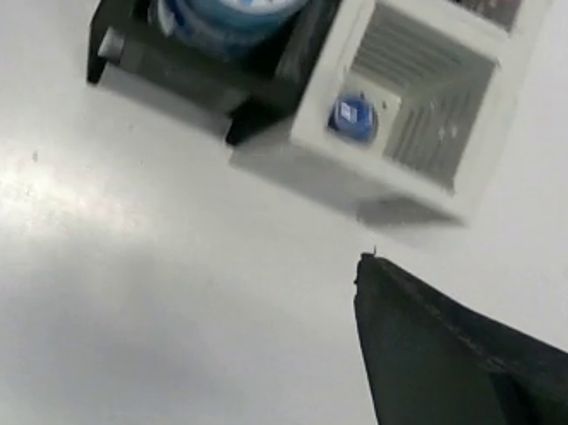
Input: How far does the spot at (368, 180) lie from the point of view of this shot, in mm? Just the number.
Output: 355
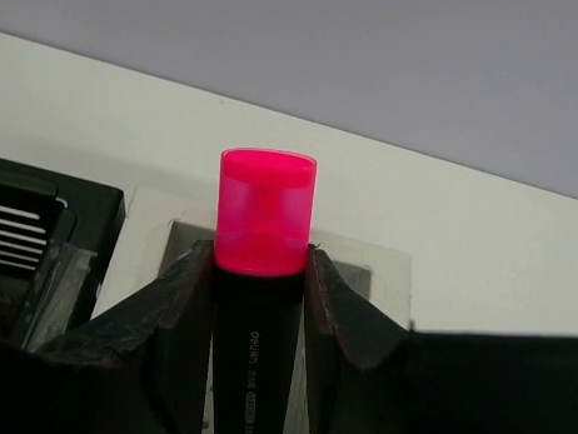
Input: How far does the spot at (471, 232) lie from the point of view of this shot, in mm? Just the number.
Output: 367
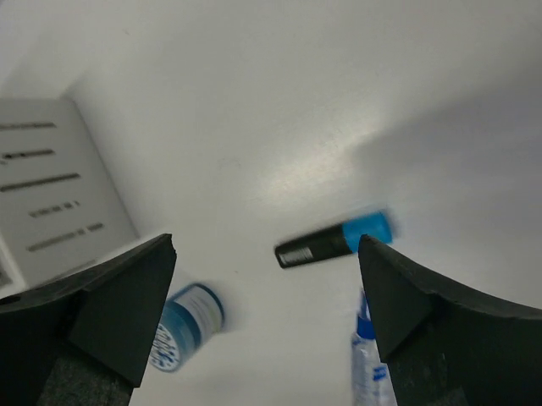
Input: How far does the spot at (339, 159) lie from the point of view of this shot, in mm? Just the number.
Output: 267
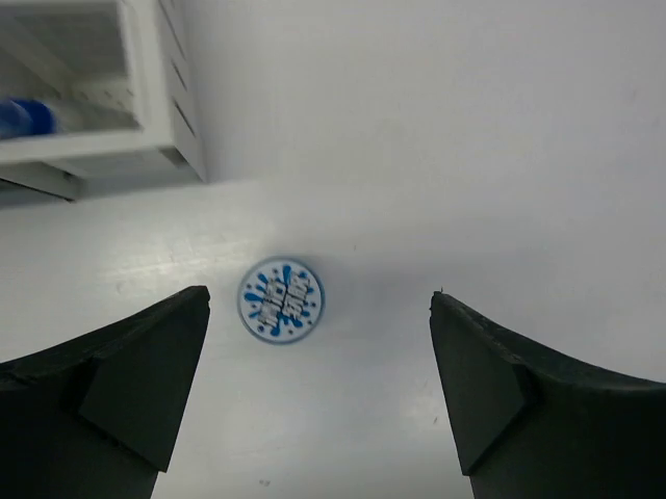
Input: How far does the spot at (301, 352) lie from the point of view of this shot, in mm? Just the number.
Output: 363
